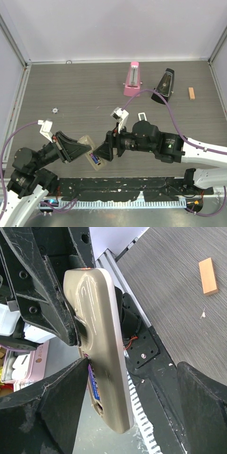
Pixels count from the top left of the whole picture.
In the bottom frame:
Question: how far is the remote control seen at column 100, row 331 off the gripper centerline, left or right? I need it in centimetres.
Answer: 1.9 cm to the left

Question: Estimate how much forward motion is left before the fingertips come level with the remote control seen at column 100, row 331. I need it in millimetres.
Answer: 5 mm

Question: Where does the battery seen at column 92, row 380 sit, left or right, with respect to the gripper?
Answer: left

